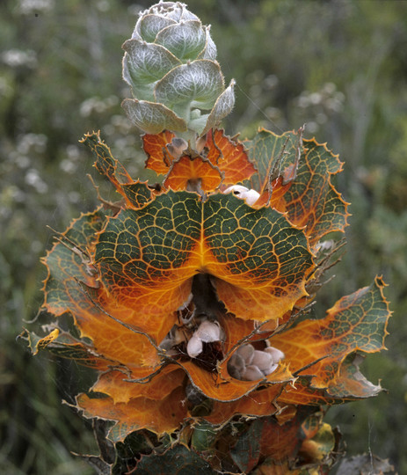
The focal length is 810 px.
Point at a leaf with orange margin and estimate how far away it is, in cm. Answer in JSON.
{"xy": [203, 246], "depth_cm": 42.9}
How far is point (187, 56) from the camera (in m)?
0.456
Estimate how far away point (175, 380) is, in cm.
48.6
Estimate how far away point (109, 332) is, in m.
0.483
